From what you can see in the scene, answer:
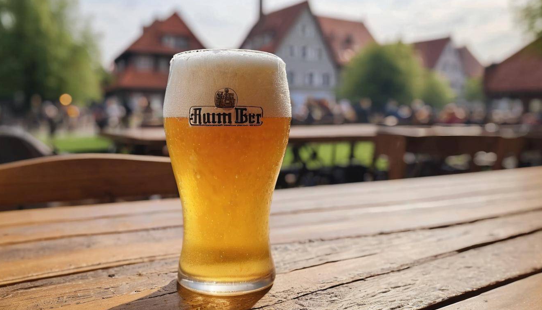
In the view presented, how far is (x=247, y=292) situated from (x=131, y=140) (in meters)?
3.21

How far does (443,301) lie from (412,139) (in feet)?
9.60

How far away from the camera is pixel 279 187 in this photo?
191 inches

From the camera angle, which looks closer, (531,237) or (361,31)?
(531,237)

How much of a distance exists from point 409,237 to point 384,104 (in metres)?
29.0

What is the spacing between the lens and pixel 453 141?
131 inches

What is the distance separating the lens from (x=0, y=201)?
1124 millimetres

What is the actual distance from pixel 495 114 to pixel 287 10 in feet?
52.7

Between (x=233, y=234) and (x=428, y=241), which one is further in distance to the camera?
(x=428, y=241)

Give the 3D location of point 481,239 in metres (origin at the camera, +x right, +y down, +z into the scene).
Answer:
(0.42, 0.17, 0.89)

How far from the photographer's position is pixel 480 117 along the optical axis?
48.6 ft

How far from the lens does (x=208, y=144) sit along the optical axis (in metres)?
0.66

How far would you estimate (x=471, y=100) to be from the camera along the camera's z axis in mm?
46364

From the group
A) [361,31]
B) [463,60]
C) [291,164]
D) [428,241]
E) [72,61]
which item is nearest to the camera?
[428,241]

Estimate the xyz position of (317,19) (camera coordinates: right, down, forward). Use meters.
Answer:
(3.47, -10.17, 33.63)

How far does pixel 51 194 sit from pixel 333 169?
414 centimetres

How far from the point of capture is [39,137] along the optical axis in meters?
14.4

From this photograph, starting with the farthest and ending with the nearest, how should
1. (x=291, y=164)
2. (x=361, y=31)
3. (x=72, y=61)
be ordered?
(x=361, y=31) → (x=72, y=61) → (x=291, y=164)

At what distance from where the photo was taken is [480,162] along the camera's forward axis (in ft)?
18.6

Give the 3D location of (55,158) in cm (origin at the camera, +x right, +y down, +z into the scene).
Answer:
(-57, 1, 119)

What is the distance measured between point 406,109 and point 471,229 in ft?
71.6

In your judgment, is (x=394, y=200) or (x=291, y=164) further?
(x=291, y=164)

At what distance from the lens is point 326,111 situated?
16778 millimetres
